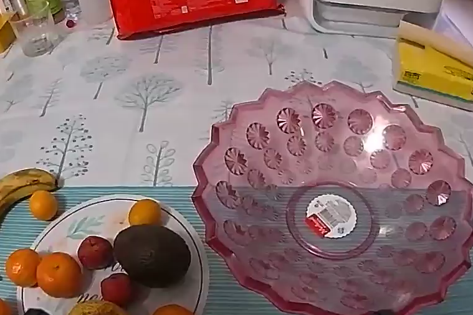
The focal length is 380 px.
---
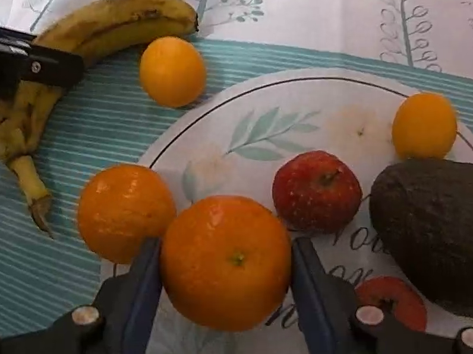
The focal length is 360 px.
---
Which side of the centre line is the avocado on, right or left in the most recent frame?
right
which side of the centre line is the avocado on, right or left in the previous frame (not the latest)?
left
